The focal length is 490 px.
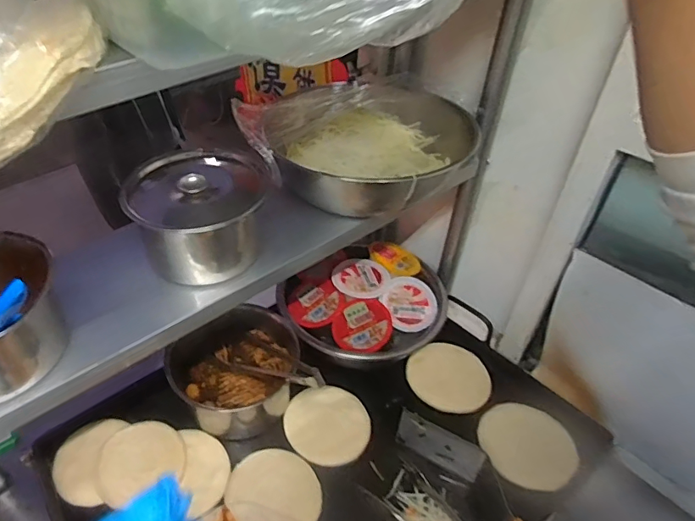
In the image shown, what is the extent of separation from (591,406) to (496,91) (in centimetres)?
48.3

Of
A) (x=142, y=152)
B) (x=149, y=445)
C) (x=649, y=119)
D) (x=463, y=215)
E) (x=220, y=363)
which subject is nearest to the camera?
(x=649, y=119)

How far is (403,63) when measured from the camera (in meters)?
0.777

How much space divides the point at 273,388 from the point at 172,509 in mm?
471

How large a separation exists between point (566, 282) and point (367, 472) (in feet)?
1.261

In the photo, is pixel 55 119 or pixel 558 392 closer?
pixel 55 119

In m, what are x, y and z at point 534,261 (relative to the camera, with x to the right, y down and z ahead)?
(0.264, 0.001, 0.776)

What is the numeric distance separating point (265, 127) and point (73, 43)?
331mm

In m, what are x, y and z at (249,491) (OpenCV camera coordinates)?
(-0.133, 0.309, 0.643)

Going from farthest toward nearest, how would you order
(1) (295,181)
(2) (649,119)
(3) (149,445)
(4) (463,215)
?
1. (4) (463,215)
2. (3) (149,445)
3. (1) (295,181)
4. (2) (649,119)

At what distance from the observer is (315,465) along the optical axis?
0.681 m

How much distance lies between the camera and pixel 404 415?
718 mm

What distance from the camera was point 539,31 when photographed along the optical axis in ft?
2.085

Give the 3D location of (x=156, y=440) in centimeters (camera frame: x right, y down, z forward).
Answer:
(-27.5, 25.9, 66.8)

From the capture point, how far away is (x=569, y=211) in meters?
0.687

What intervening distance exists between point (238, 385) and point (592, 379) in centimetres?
51.6

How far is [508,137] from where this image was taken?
2.401 feet

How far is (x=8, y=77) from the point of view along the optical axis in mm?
250

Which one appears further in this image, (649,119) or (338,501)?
(338,501)

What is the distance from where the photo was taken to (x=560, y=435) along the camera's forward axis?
29.90 inches

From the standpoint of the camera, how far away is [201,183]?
0.504 meters

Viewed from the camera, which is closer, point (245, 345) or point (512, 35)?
point (512, 35)

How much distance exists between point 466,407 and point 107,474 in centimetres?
52.1
